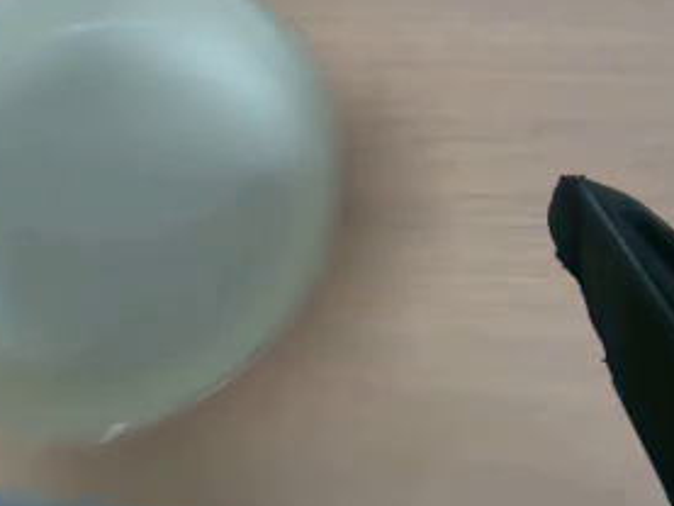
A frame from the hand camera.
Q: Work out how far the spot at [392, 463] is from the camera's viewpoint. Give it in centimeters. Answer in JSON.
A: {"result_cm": 22.5}
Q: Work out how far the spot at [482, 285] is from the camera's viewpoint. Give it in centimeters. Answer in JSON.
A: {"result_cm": 23.5}
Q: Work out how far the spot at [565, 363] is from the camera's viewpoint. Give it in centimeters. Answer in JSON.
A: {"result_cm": 23.1}
